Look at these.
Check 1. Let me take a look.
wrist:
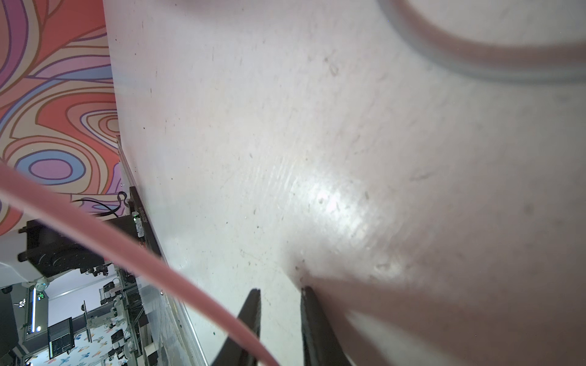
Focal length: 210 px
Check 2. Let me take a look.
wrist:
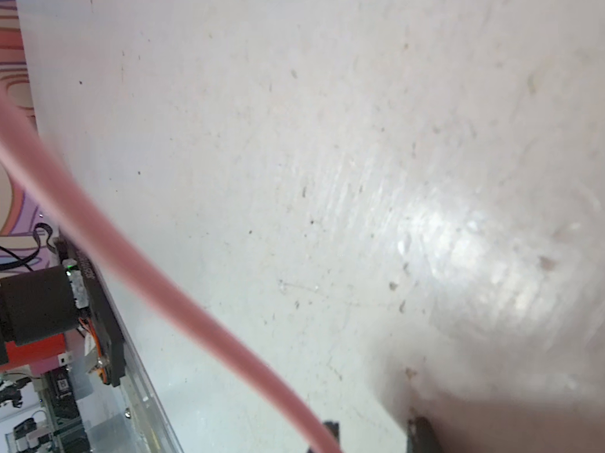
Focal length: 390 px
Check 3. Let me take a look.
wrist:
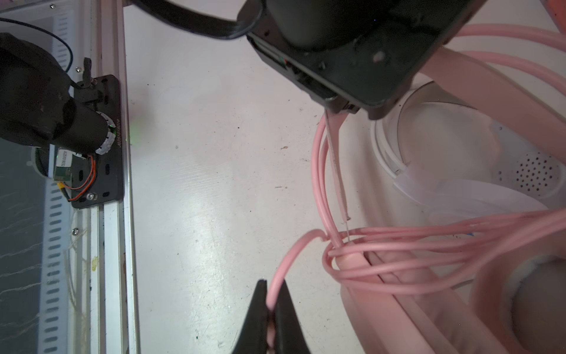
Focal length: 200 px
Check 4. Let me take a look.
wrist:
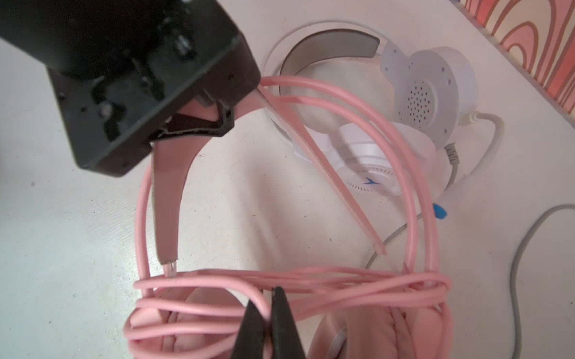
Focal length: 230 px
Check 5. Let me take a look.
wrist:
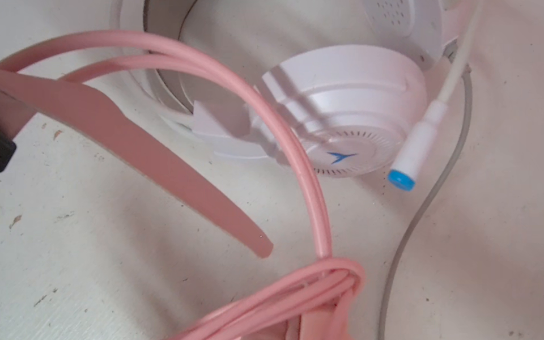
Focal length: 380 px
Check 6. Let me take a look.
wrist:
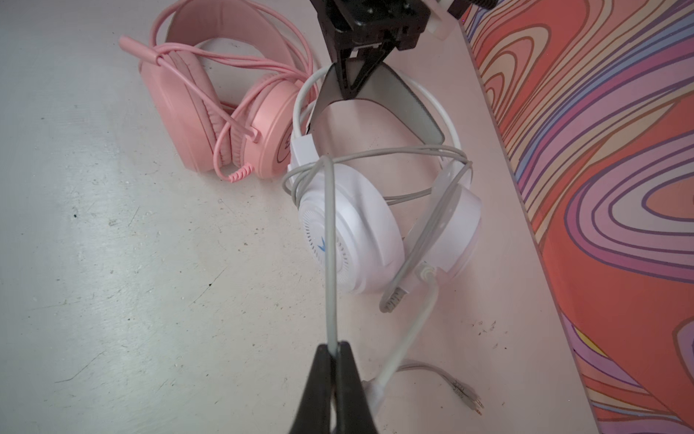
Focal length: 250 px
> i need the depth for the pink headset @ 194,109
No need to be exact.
About 197 mm
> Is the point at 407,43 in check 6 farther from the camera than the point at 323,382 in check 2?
Yes
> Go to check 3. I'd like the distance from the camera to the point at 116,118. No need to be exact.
About 314 mm
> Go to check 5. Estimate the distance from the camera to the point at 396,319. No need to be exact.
About 232 mm
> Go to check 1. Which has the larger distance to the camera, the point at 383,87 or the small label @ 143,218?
The small label @ 143,218
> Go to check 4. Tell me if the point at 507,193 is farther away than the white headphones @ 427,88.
Yes
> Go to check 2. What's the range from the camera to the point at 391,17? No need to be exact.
About 76 mm
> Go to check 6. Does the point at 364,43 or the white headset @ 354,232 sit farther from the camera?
The point at 364,43
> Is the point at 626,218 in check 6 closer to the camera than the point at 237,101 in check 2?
No
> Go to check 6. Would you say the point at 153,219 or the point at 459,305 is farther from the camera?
The point at 459,305
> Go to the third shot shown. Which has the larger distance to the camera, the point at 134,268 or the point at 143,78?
The point at 143,78
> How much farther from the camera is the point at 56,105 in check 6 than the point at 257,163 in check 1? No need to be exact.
128 mm
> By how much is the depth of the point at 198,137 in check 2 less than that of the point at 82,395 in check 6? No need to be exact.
42 mm
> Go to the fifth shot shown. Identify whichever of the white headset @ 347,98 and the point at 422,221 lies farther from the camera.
The point at 422,221
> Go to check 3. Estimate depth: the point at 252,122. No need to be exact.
About 308 mm
